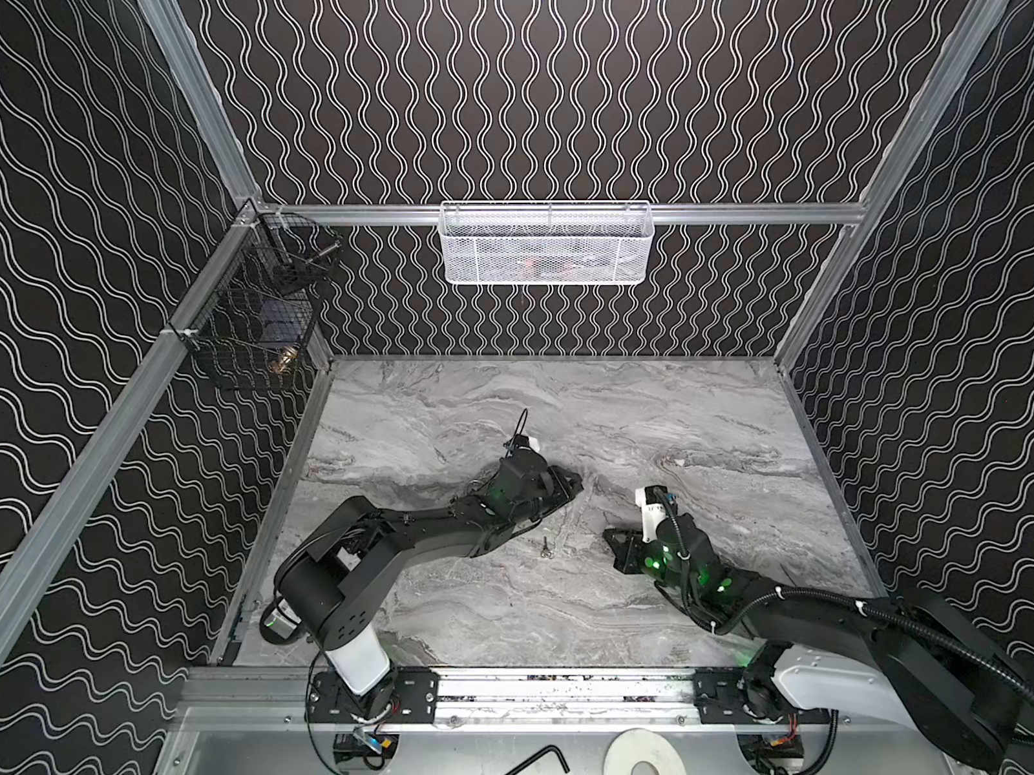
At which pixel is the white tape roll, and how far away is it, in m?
(634, 745), 0.714 m
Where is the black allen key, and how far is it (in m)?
(553, 748), 0.714 m
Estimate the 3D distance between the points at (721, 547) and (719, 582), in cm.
26.6
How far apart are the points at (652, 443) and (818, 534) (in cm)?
35.9
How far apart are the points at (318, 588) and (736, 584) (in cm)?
52.0
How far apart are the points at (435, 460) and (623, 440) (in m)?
0.41
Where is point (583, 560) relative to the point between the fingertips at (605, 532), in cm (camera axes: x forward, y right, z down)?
3.7, -3.5, 6.3
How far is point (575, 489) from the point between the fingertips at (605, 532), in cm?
10.1
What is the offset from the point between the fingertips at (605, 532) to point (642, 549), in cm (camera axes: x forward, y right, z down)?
-9.9, 4.2, 0.3
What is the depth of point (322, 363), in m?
1.25
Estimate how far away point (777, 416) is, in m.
1.12
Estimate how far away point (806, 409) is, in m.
1.19
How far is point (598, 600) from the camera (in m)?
0.86
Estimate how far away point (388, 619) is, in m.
0.84
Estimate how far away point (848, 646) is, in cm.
50.0
